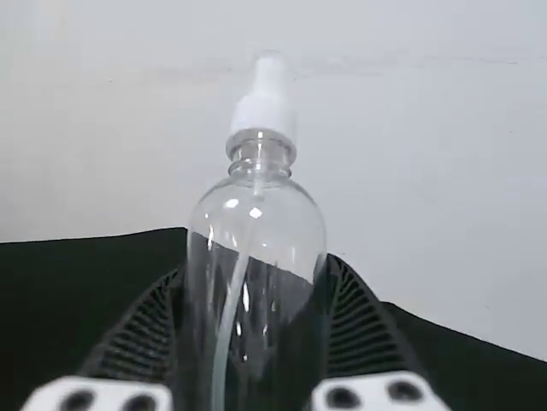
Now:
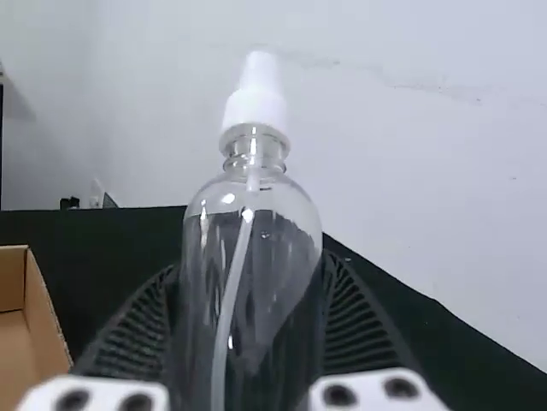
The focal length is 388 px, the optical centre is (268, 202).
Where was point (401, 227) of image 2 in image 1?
[339, 231]
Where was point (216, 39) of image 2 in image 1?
[100, 73]
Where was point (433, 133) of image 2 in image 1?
[354, 113]
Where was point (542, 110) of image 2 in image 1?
[468, 55]
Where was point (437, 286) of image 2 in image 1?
[396, 294]
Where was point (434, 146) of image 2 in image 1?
[358, 128]
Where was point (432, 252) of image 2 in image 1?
[382, 252]
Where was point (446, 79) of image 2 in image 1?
[356, 50]
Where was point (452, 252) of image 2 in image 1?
[405, 246]
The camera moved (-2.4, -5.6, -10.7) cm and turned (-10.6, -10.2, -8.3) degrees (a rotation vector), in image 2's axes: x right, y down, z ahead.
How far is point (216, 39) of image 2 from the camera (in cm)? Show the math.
Match in image 1: (100, 73)
Lens distortion: small
Corrected for the turn = (100, 73) rotated by (10.6, 10.2, 8.3) degrees = (192, -22)
Disparity in y = -22 - 39 = -61 px
Pixels from centre = -22 - 202 = -224 px
Depth = (focal length * move down - pixels from centre * move ahead) / disparity = (388 * (-5.6) - (-224) * (-10.7)) / (-61) = (-2172.8 - 2396.8) / (-61) = -4569.6 / (-61) = 74.9 cm
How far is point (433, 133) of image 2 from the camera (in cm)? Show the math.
Match in image 1: (354, 113)
Lens distortion: small
Corrected for the turn = (354, 113) rotated by (10.6, 10.2, 8.3) degrees = (458, 46)
Disparity in y = 46 - 133 = -87 px
Pixels from centre = 46 - 202 = -156 px
Depth = (focal length * move down - pixels from centre * move ahead) / disparity = (388 * (-5.6) - (-156) * (-10.7)) / (-87) = (-2172.8 - 1669.2) / (-87) = -3842 / (-87) = 44.2 cm
